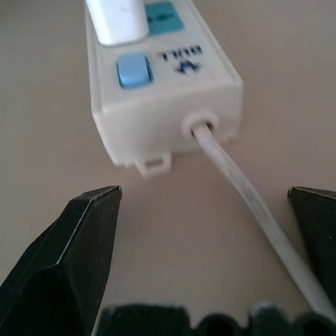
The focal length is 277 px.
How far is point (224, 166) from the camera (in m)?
0.108
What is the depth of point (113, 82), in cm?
10.4
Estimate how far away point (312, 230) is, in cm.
8.2
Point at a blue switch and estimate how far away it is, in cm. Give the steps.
Location: (134, 70)
Edge pixels: (130, 53), (137, 87)
Apparent size = sqrt((137 - 130)^2 + (87 - 53)^2) = 35 px
Real size ≈ 1.3 cm
Depth = focal length * real size / apparent size = 277 * 1.3 / 35 = 10.3 cm
